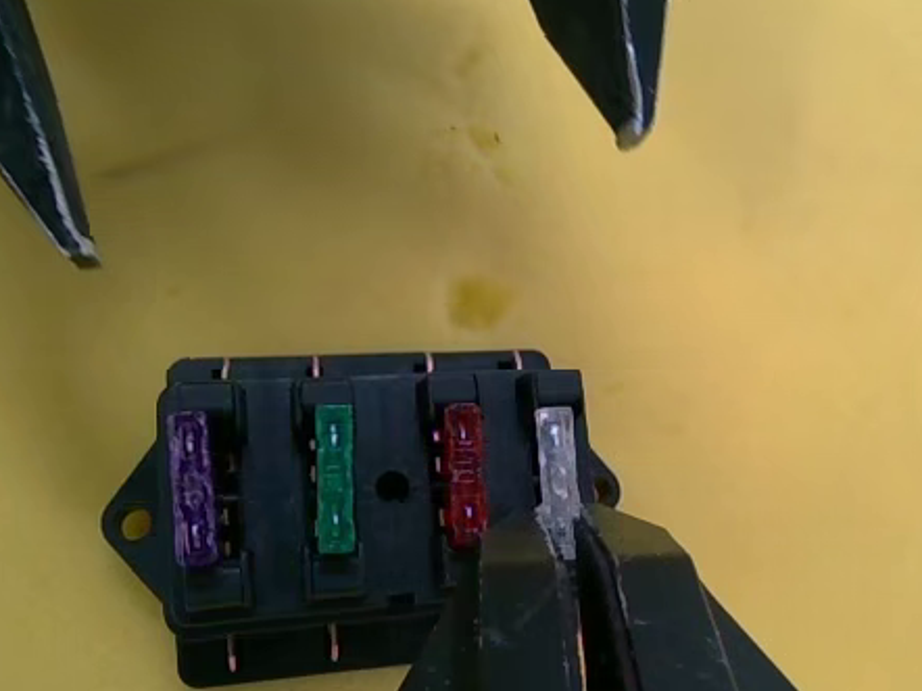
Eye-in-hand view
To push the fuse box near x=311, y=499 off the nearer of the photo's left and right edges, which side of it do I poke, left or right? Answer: Right
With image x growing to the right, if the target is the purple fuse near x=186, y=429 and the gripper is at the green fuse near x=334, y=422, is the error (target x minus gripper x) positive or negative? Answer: Negative
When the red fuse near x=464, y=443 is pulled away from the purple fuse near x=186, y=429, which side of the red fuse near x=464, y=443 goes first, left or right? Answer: Right
